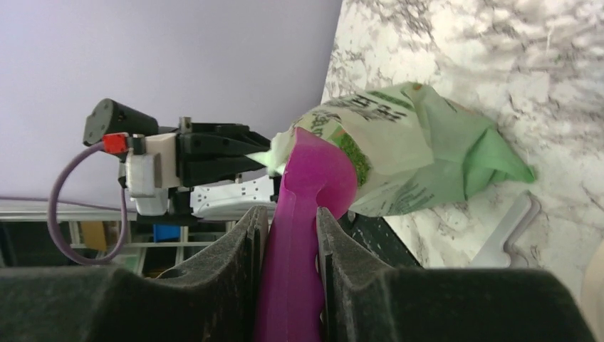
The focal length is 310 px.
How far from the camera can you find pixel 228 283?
0.230 ft

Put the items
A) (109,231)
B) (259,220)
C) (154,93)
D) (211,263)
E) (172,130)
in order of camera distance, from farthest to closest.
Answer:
(109,231)
(154,93)
(172,130)
(259,220)
(211,263)

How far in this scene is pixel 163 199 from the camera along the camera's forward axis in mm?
597

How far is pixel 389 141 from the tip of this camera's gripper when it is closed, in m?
0.14

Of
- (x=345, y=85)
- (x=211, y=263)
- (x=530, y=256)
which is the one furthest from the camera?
(x=345, y=85)

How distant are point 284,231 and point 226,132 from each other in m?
0.28

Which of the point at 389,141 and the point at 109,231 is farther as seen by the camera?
the point at 109,231

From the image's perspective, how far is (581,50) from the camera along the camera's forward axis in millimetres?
259

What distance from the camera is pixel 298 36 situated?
78.5cm

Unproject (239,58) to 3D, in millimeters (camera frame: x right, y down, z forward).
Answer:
(-161, -288, 774)

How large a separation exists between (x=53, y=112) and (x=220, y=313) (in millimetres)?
890

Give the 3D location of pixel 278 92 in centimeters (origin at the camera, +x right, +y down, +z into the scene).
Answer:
(-6.8, -21.9, 84.1)

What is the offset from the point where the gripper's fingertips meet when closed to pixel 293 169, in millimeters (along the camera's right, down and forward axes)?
(-1, -21, 32)

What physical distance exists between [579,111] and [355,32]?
483mm

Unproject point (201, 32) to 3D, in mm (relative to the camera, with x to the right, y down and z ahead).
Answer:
(-241, -332, 725)

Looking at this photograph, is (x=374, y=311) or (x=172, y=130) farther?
(x=172, y=130)

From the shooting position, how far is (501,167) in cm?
29.3

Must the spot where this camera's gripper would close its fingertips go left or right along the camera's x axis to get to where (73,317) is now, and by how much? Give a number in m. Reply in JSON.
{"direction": "left", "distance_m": 0.018}

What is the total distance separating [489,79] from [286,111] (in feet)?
1.95

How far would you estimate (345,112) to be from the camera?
0.870ft

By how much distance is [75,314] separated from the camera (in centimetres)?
3.1

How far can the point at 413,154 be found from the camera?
0.27 meters

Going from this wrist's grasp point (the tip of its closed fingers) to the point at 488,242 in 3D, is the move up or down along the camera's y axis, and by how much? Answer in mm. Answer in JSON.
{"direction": "down", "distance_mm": 56}

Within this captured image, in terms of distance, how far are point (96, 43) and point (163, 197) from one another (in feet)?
1.30

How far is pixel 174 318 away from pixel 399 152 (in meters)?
0.24

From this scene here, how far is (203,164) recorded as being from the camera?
1.126 feet

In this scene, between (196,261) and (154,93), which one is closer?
(196,261)
